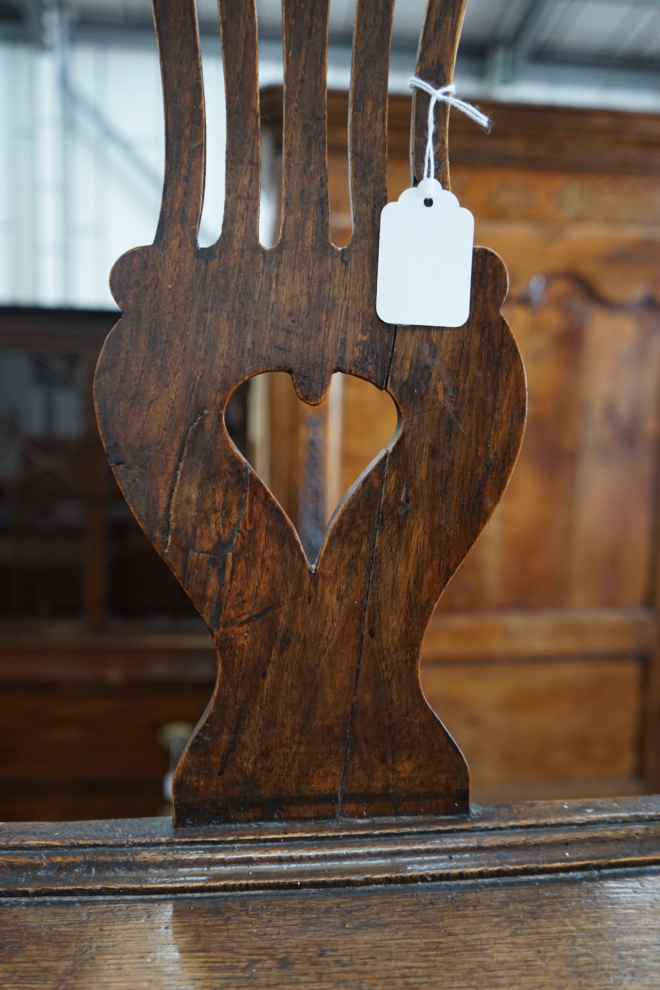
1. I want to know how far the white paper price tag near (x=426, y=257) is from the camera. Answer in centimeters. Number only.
45.5
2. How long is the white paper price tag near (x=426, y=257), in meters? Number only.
0.068
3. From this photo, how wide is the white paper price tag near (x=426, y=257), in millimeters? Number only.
43
